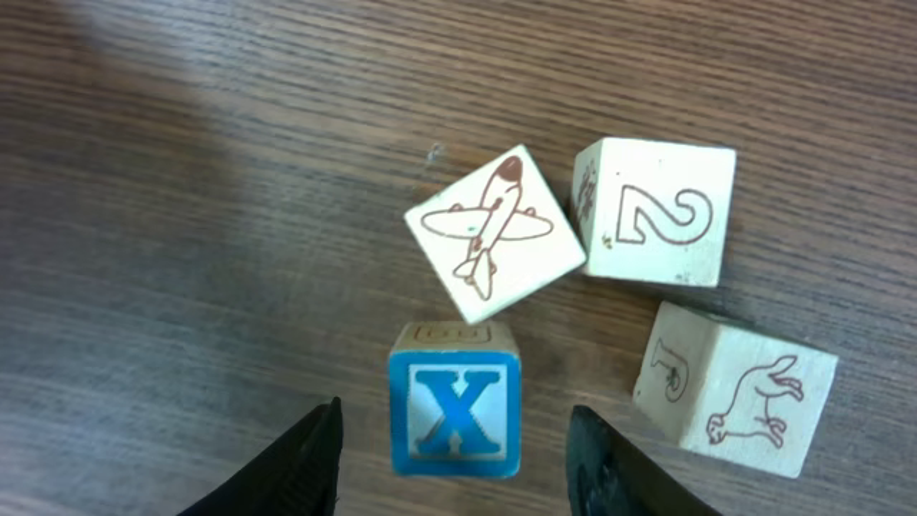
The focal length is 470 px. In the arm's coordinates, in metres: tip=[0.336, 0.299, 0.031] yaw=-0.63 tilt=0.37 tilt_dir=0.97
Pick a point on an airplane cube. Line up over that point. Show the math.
Airplane cube: pixel (492, 230)
Going straight down, the gripper lands at: (453, 416)
Gap right in the image ≈ 0.008 m
Gap up in the image ≈ 0.039 m
Image right, in the arm's axes = (cos(yaw), sin(yaw)) = (cos(-0.63), sin(-0.63)) = (0.808, -0.589)
Image up, in the arm's axes = (-sin(yaw), cos(yaw)) = (0.589, 0.808)
Move = gap right × image right + gap up × image up = 0.008 × (0.808, -0.589) + 0.039 × (0.589, 0.808) = (0.029, 0.027) m
Target = tip + move = (0.336, 0.299) + (0.029, 0.027) = (0.365, 0.326) m
Distance to move = √(0.029² + 0.027²) = 0.040 m
Lined up before moving (within 0.02 m)? 0.040 ≥ 0.02, so no
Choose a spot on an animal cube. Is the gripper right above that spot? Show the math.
Animal cube: pixel (734, 384)
Going straight down, the gripper lands at: (453, 416)
Gap right in the image ≈ 0.062 m
Gap up in the image ≈ 0.006 m
Image right, in the arm's axes = (cos(yaw), sin(yaw)) = (cos(-0.63), sin(-0.63)) = (0.808, -0.589)
Image up, in the arm's axes = (-sin(yaw), cos(yaw)) = (0.589, 0.808)
Move = gap right × image right + gap up × image up = 0.062 × (0.808, -0.589) + 0.006 × (0.589, 0.808) = (0.054, -0.032) m
Target = tip + move = (0.336, 0.299) + (0.054, -0.032) = (0.390, 0.267) m
Distance to move = √(0.054² + (-0.032)²) = 0.063 m
Lined up (within 0.02 m)? 0.063 ≥ 0.02, so no
